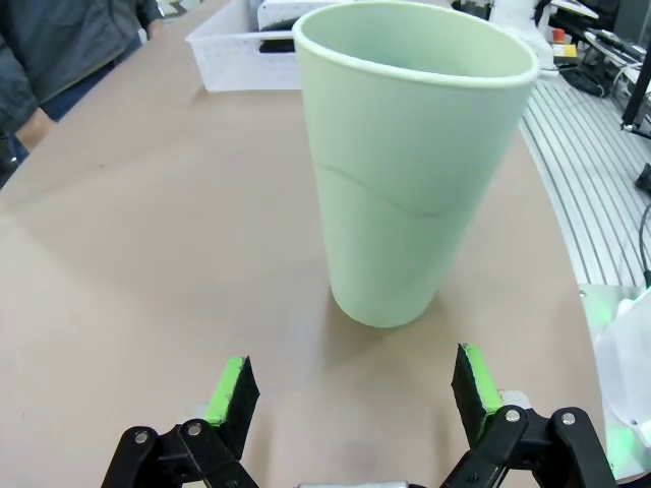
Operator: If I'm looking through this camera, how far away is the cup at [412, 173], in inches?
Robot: 4.4
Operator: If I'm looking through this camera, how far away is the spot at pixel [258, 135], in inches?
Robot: 13.1
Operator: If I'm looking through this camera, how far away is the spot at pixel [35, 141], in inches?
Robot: 16.2
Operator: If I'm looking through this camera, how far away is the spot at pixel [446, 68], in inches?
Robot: 5.8
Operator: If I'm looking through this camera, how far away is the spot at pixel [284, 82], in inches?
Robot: 14.8
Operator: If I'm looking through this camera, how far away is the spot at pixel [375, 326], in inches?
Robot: 8.4
